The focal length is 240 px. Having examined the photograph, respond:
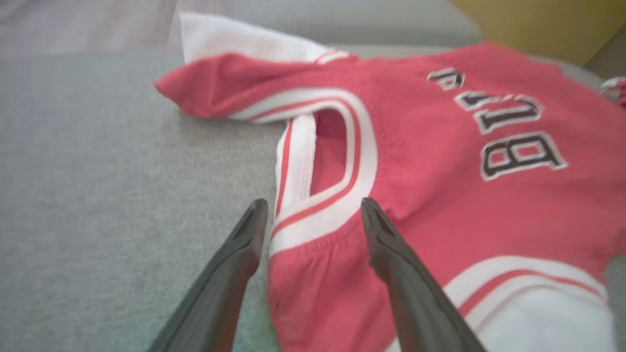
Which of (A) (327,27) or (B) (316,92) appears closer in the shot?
(B) (316,92)

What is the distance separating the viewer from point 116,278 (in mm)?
94

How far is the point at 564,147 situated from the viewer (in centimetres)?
15.5

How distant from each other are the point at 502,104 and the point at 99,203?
0.24m

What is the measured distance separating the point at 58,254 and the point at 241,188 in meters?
0.08

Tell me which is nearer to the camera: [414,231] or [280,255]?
[280,255]

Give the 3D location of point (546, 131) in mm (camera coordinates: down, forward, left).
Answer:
(-37, 154, -158)

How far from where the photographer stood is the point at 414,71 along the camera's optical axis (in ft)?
0.57

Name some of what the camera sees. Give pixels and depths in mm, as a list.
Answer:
- jersey [440, 146]: 128 mm

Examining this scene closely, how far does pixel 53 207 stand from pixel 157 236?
54mm

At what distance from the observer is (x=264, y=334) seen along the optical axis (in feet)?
0.30

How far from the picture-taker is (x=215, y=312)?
0.06 m

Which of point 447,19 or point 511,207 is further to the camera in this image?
point 447,19

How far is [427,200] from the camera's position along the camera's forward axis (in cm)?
12.3

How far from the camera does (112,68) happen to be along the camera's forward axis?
0.18 meters

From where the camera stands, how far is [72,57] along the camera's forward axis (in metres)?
0.19

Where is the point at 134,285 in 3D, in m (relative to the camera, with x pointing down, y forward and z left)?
(0.040, 0.094, 0.072)
